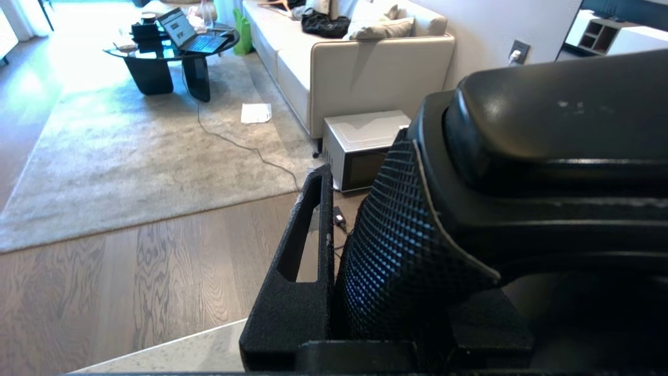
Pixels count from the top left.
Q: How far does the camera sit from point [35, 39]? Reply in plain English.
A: The depth is 10.2 ft.
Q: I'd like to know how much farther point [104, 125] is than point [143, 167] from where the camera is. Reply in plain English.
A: Point [104, 125] is 0.9 ft farther back.
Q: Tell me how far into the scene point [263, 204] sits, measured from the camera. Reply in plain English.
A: Depth: 5.5 ft.
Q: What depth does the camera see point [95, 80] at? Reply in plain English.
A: Around 8.4 ft.
